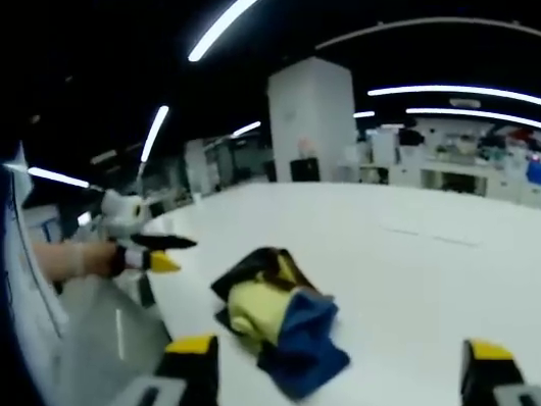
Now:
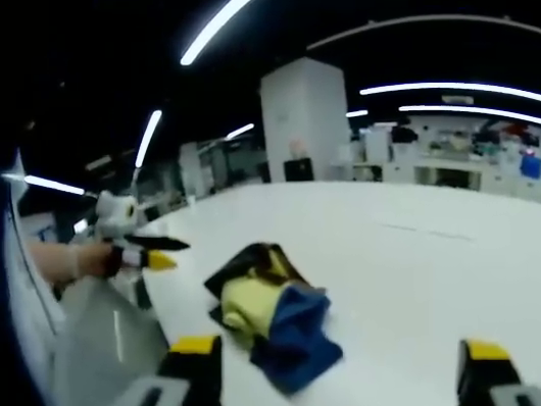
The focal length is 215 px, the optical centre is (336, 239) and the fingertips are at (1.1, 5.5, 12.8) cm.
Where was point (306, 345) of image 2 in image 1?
[314, 351]
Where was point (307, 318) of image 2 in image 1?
[316, 325]
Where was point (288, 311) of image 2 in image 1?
[297, 318]
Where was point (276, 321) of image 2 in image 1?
[285, 328]
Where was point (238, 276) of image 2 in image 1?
[245, 280]
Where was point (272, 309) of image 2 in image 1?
[280, 316]
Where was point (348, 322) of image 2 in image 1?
[355, 326]
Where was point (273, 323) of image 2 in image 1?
[281, 330]
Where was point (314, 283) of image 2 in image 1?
[322, 289]
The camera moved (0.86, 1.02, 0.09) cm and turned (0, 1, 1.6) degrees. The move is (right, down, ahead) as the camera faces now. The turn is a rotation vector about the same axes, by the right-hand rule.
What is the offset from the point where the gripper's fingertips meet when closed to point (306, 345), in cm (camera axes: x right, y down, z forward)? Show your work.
Match in image 1: (314, 351)
Lens distortion: too large to triangulate
Estimated depth: about 21.6 cm
Right of the camera: about -3.3 cm
Down from the camera: about 11.7 cm
From the fingertips = (right, down, depth) - fingertips = (-3.3, 11.7, 21.6) - (1.1, 5.5, 12.8) = (-4.4, 6.2, 8.8) cm
Would the fingertips close on that exact spot? no
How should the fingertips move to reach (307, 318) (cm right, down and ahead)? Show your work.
Match in image 1: (316, 325)
Lens distortion: small
Corrected for the turn = (316, 325) rotated by (0, -1, -1.6) degrees = (315, 326)
Parallax in x = 315 - 307 = 8 px, too small to triangulate
Estimated depth: about 24.3 cm
Right of the camera: about -3.4 cm
Down from the camera: about 9.5 cm
From the fingertips = (right, down, depth) - fingertips = (-3.4, 9.5, 24.3) - (1.1, 5.5, 12.8) = (-4.5, 4.0, 11.5) cm
Would the fingertips close on that exact spot? no
